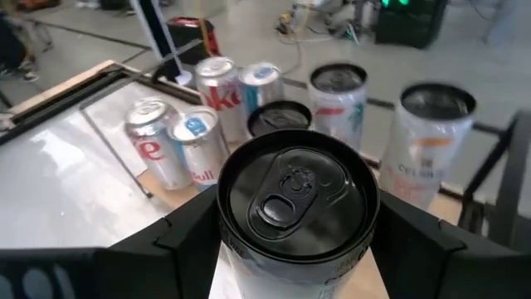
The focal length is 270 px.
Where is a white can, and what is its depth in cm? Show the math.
Location: (432, 123)
Edge pixels: (392, 125), (454, 155)
Apparent span = sqrt((454 - 392)**2 + (155 - 125)**2) = 69 px
True span ~ 5.4 cm
Depth = focal length * true span / apparent span = 270 * 5.4 / 69 = 21.1 cm
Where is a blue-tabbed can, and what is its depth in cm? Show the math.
Location: (260, 75)
Edge pixels: (242, 91), (281, 81)
Apparent span = sqrt((281 - 242)**2 + (91 - 81)**2) = 40 px
True span ~ 4.7 cm
Depth = focal length * true span / apparent span = 270 * 4.7 / 40 = 31.7 cm
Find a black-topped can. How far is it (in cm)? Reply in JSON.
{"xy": [299, 199], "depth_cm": 8.7}
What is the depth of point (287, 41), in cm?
266.5
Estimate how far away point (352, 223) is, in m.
0.08
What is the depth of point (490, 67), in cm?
186.3
